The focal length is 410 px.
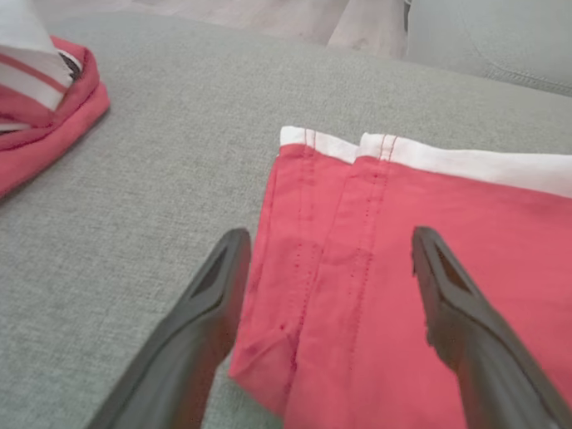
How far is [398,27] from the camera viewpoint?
164.0 centimetres

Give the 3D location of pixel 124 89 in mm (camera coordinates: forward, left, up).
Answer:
(258, 98, 77)

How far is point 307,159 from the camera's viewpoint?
19.8 cm

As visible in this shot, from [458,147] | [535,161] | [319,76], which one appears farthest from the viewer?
[319,76]

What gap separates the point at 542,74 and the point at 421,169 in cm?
42.6

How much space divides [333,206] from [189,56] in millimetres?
193

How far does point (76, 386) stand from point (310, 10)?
1.789m

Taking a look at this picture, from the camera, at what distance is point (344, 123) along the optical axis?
0.790ft

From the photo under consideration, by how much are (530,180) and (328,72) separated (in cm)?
17.5

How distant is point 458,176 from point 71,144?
0.614ft

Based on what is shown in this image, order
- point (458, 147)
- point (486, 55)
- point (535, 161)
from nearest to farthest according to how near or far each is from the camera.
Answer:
point (535, 161) → point (458, 147) → point (486, 55)

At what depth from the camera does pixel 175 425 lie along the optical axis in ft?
0.218

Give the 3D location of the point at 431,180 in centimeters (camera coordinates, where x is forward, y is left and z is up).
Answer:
(18.7, -6.9, 1.6)

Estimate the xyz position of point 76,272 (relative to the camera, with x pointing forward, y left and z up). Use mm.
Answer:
(156, 76, -21)

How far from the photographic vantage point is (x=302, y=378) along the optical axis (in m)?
0.117

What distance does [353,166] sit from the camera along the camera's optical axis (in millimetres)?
195

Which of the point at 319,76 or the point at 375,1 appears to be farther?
the point at 375,1

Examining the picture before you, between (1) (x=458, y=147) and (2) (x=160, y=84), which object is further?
(2) (x=160, y=84)

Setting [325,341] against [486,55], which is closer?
[325,341]

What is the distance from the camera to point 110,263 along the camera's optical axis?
15.9cm

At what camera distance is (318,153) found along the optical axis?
202 mm

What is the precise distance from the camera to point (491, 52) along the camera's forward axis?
0.529 meters

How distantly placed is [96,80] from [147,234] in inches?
4.41
